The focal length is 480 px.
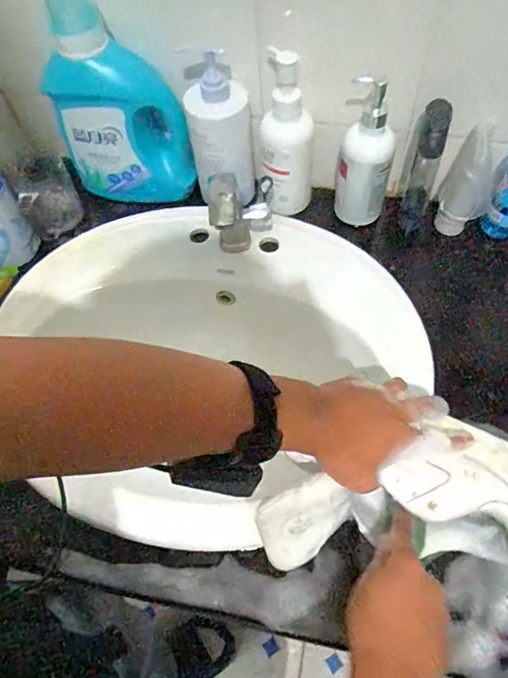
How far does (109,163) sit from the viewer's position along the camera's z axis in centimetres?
65.4

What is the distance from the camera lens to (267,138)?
59.6cm

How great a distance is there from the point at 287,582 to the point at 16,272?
0.52 metres

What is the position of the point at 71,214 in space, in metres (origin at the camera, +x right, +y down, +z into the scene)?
(-0.266, -0.182, 0.699)

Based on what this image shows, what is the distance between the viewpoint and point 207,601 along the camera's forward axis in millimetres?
477

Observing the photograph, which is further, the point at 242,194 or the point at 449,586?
the point at 242,194

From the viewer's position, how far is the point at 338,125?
0.63 m

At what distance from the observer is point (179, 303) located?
65.9cm

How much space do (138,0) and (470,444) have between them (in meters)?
0.67

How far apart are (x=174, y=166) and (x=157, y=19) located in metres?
0.21

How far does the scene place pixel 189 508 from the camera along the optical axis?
508 mm

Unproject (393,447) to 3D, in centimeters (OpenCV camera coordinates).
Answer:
(11.9, 9.2, 40.1)

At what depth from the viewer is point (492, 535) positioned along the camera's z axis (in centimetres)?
43.6

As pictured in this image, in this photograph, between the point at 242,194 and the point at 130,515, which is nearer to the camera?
the point at 130,515

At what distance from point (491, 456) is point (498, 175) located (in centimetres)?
37.2

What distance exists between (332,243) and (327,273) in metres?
0.04

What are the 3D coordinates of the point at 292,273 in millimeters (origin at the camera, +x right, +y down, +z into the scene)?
(52, -89, 646)

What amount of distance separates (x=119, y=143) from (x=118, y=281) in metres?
0.18

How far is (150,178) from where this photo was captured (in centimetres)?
67.3

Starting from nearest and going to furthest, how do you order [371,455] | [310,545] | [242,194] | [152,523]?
[371,455] < [310,545] < [152,523] < [242,194]

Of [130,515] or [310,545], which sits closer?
[310,545]

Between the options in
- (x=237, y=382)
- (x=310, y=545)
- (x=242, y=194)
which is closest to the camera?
(x=237, y=382)

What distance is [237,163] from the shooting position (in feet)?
2.06
